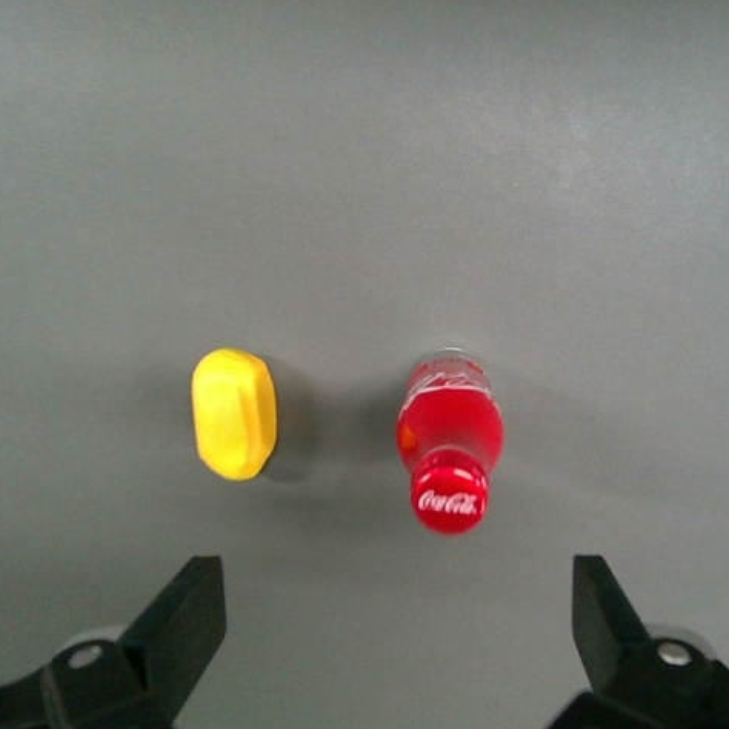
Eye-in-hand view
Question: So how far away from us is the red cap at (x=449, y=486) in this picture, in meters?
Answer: It's roughly 0.199 m from the lens.

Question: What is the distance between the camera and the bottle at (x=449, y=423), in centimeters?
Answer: Its depth is about 23.8 cm.

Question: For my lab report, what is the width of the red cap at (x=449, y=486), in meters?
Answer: I'd say 0.025 m.

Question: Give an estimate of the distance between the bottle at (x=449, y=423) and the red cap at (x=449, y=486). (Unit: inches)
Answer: It's about 1.7 in.

